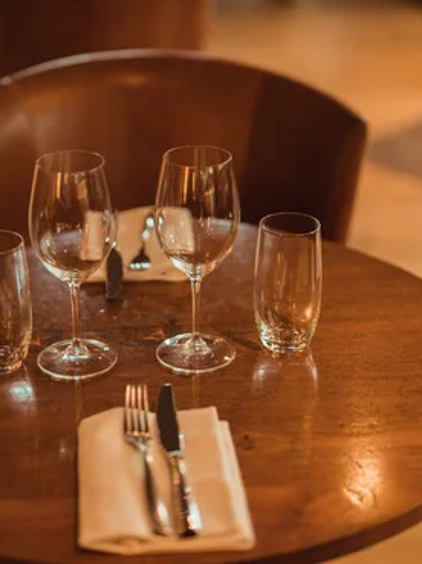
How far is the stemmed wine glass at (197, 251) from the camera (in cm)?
124.4
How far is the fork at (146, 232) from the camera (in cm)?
145.4
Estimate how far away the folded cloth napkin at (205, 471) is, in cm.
100.6
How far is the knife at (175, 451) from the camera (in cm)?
104.1
